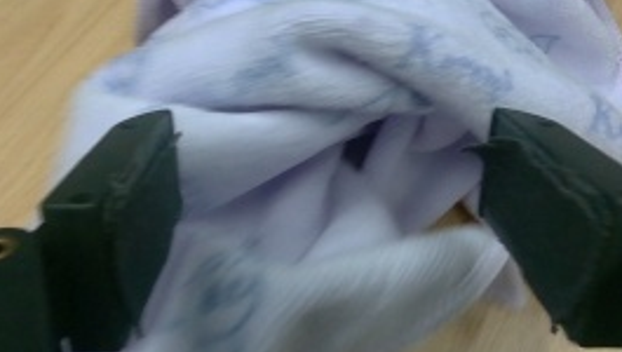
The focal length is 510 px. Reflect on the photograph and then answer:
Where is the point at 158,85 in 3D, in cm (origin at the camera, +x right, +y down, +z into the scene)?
(-3.2, -1.9, 10.6)

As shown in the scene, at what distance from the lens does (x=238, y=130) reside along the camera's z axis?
10.2 cm

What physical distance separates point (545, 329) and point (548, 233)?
0.328 feet

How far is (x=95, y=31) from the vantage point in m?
0.252

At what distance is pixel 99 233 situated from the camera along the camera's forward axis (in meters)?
0.069

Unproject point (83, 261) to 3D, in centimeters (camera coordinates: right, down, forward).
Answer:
(-3.2, 1.2, 7.1)

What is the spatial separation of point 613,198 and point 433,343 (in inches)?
4.28

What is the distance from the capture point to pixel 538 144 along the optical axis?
0.087 meters

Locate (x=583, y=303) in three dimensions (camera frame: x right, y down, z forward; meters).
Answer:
(0.039, 0.018, 0.075)

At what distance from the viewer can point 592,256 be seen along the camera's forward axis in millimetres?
72

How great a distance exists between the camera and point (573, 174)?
3.03 inches

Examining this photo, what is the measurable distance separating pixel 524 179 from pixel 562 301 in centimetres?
2.0

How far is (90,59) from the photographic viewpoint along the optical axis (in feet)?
0.795

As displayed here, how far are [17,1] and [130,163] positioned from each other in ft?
0.818

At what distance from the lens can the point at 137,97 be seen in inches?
4.19

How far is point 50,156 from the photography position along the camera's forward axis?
0.704 feet
